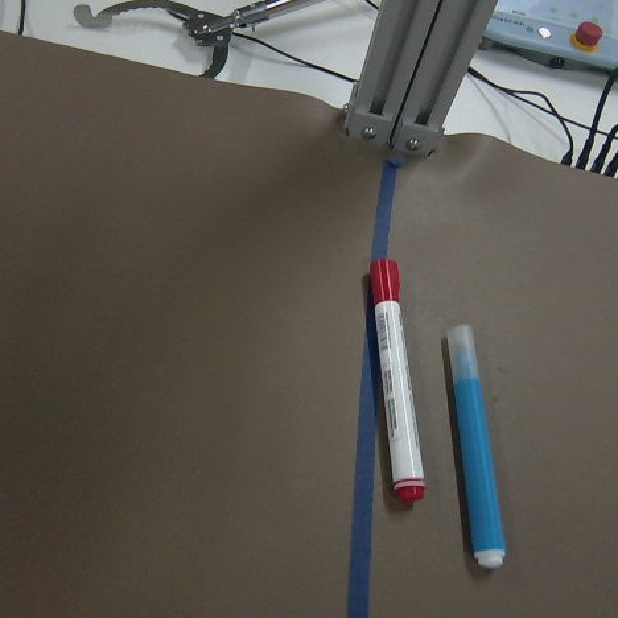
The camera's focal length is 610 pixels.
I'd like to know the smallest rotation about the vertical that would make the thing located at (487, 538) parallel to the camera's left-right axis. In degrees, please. 90 deg
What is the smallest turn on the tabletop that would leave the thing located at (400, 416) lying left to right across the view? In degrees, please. 88 deg
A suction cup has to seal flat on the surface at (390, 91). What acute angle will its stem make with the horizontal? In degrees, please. 1 deg
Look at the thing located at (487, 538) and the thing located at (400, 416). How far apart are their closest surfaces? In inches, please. 0.9 inches
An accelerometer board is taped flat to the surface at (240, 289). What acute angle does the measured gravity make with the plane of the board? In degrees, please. 90 deg
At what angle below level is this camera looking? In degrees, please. 57 deg
